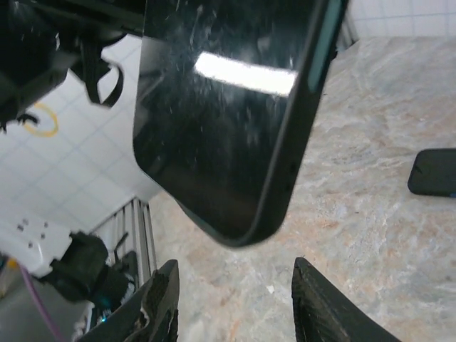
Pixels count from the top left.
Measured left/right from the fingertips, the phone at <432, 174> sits 24.1 cm right.
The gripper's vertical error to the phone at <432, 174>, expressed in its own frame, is 7.8 cm down.
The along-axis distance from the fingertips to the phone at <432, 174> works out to 23.3 cm.
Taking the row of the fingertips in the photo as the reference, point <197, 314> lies below it.
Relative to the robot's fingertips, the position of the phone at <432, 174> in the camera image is higher.
